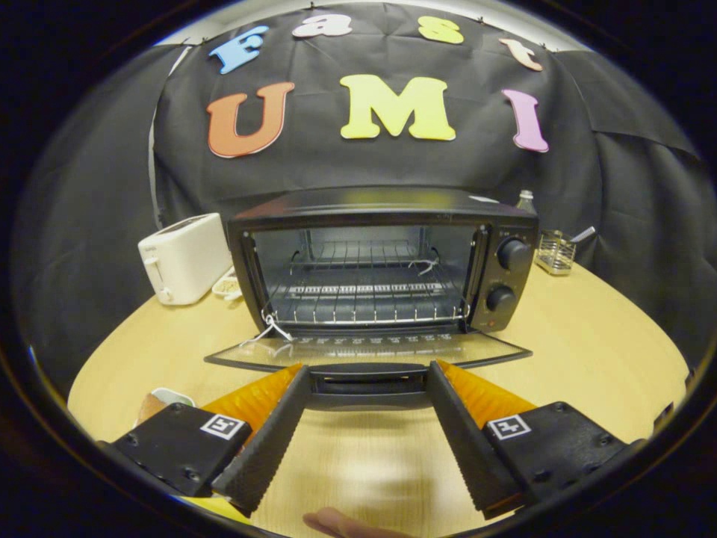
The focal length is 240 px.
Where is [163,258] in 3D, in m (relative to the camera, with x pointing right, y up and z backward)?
(-0.352, 0.027, -0.335)

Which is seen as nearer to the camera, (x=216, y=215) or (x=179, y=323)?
(x=179, y=323)

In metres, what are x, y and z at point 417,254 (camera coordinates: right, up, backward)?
(0.104, 0.030, -0.429)

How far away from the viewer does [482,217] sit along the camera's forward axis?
0.677 feet

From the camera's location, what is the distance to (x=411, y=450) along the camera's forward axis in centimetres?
15.2

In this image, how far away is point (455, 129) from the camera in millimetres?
571

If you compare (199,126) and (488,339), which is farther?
(199,126)

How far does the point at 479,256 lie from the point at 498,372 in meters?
0.156

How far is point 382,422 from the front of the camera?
0.609ft

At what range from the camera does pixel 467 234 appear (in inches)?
9.33

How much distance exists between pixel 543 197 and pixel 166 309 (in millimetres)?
1112

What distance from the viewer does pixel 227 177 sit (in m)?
0.613

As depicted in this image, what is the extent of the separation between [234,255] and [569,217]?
3.326ft

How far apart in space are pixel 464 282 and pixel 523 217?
0.105m

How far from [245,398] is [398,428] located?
0.520 feet

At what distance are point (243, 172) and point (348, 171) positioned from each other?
1.023ft

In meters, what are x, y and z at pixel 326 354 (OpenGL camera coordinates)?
(-0.040, -0.119, -0.280)

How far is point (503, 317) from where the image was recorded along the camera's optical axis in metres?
0.260

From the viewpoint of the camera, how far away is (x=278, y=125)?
0.568m

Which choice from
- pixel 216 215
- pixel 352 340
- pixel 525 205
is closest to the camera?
pixel 352 340

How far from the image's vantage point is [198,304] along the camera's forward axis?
1.300ft

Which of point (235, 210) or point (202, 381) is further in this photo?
point (235, 210)

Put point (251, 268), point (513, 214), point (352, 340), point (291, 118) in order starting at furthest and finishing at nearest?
1. point (291, 118)
2. point (352, 340)
3. point (251, 268)
4. point (513, 214)
